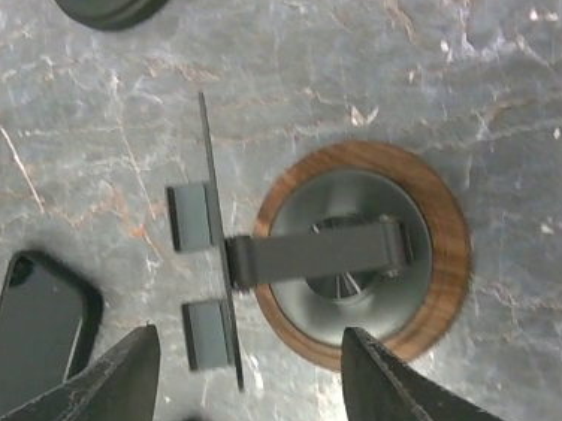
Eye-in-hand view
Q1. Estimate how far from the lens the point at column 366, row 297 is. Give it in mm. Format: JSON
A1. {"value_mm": 225}

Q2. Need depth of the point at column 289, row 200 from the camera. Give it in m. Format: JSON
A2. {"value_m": 0.248}

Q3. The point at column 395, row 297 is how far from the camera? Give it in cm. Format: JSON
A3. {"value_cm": 22.0}

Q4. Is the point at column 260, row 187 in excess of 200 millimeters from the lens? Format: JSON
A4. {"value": true}

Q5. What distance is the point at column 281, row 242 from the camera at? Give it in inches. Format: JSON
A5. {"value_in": 7.7}

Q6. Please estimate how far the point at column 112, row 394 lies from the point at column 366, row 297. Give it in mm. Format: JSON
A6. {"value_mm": 143}

